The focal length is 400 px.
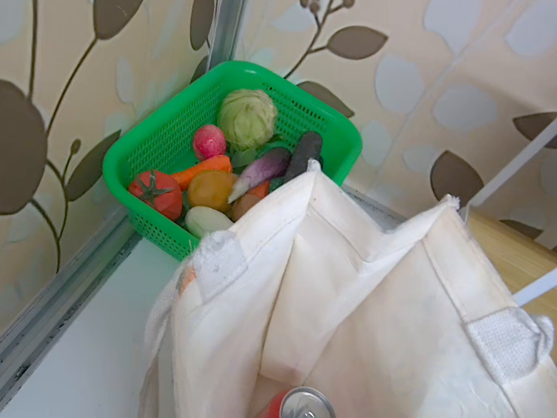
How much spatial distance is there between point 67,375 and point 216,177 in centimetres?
30.5

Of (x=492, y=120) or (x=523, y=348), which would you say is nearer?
(x=523, y=348)

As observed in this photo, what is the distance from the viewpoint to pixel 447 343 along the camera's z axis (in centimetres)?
28.5

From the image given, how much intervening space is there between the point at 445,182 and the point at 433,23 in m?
0.230

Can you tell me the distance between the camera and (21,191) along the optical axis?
0.366m

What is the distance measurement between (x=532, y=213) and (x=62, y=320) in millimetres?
711

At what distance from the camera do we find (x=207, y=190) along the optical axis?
0.553 metres

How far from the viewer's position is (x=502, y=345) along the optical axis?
26.1cm

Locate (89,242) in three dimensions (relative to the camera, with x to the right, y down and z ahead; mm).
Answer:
(-273, 45, 541)

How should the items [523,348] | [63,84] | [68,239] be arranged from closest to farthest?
[523,348] → [63,84] → [68,239]

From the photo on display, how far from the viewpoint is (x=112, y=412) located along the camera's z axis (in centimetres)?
38.3

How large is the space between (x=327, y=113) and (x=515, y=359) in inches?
19.42

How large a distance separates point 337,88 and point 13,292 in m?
0.550

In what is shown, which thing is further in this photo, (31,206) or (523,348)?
(31,206)

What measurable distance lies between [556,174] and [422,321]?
18.59 inches

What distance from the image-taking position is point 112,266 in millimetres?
509

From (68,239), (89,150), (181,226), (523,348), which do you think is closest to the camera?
(523,348)

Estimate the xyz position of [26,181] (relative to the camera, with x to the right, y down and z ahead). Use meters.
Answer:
(-0.248, -0.026, 0.366)

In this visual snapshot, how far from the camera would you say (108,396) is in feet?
1.282

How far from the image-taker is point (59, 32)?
33.9cm

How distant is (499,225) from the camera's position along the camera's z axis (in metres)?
0.524

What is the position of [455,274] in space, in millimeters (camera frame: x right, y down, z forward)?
(116, 44, 288)

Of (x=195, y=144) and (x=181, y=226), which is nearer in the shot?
(x=181, y=226)
